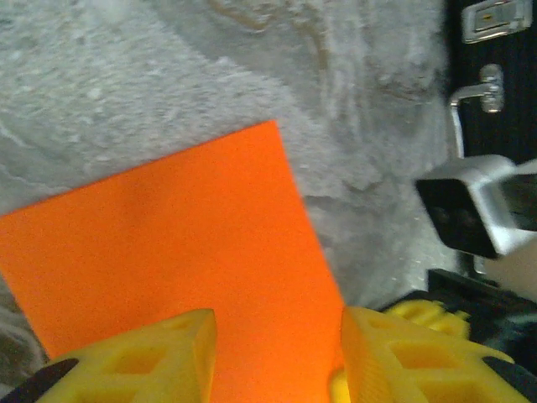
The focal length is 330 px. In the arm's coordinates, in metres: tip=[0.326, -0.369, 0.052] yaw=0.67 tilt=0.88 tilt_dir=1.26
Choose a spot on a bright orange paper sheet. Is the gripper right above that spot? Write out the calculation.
Bright orange paper sheet: pixel (204, 227)
Where the gripper would land: (209, 300)
Error right in the image ≈ -0.002 m
Error up in the image ≈ 0.026 m
Image right, in the arm's axes = (cos(yaw), sin(yaw)) = (cos(0.67), sin(0.67)) = (0.784, 0.621)
Image up, in the arm's axes = (-sin(yaw), cos(yaw)) = (-0.621, 0.784)
Move = error right × image right + error up × image up = -0.002 × (0.784, 0.621) + 0.026 × (-0.621, 0.784) = (-0.018, 0.019) m
New position = tip + move = (0.326, -0.369) + (-0.018, 0.019) = (0.308, -0.350) m
Distance to move = √((-0.018)² + 0.019²) = 0.026 m
Lined up (within 0.02 m)? 0.026 ≥ 0.02, so no
